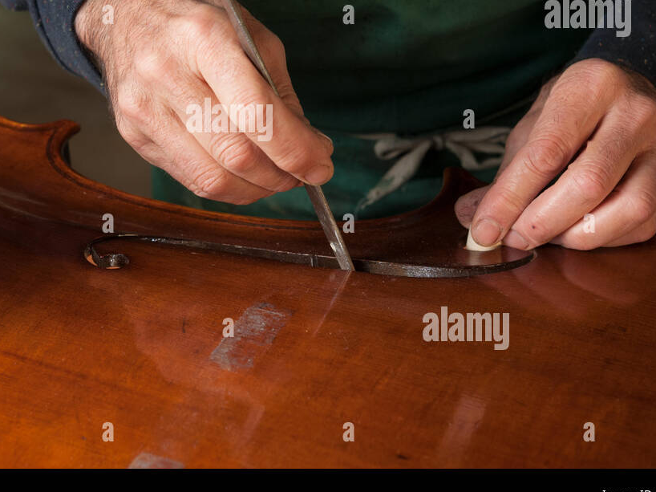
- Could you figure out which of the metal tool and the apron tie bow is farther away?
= apron tie bow
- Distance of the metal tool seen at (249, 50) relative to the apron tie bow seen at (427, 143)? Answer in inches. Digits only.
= 8.6
